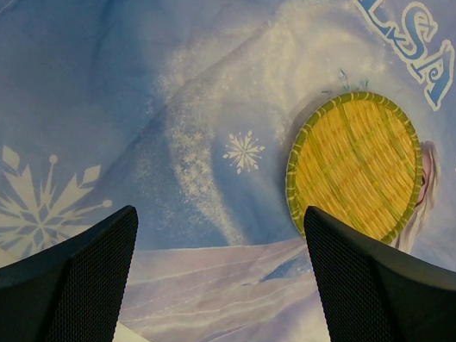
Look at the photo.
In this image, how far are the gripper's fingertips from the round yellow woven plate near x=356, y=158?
About 0.261 m

